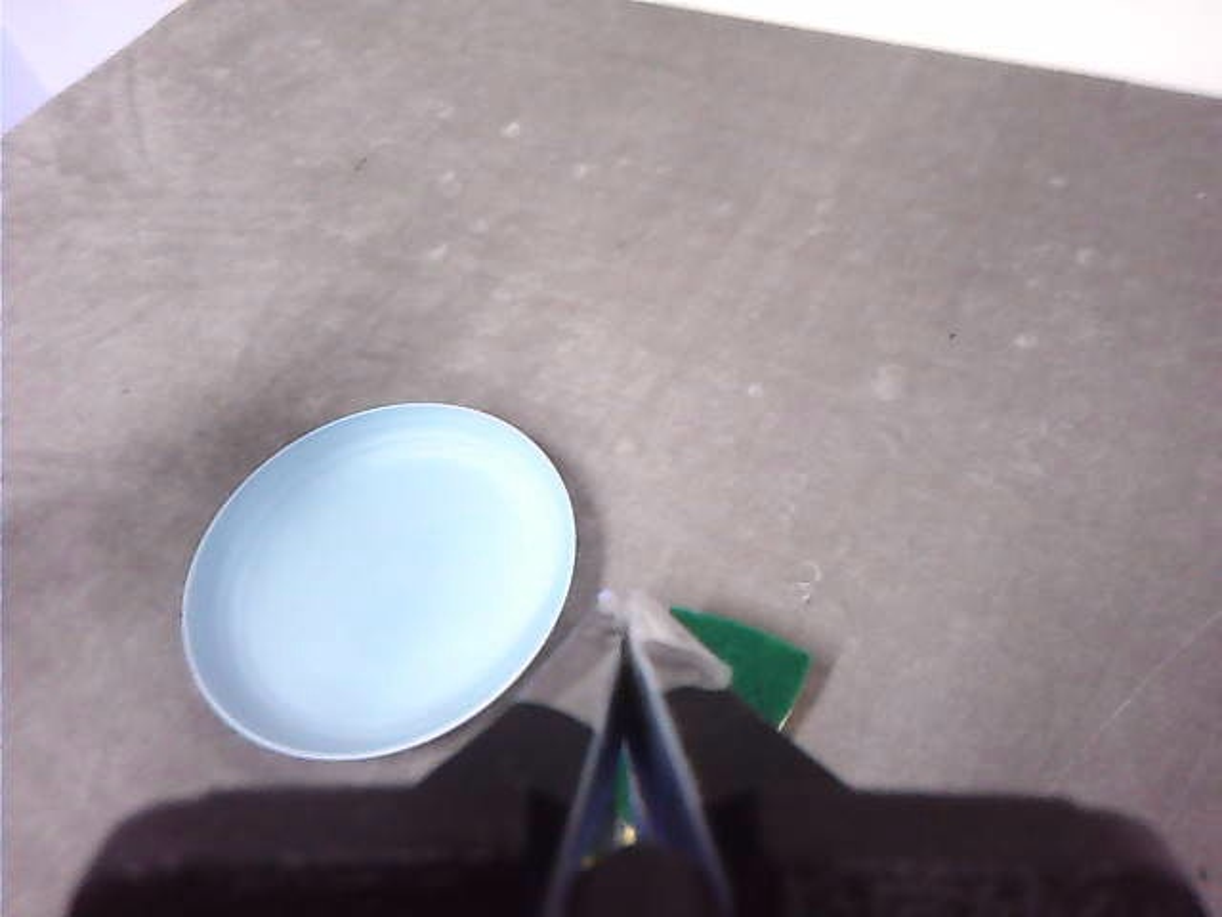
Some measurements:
Who's farther from the camera here, the cloth or the plate?
the plate
width of the plate?
around 20.0 centimetres
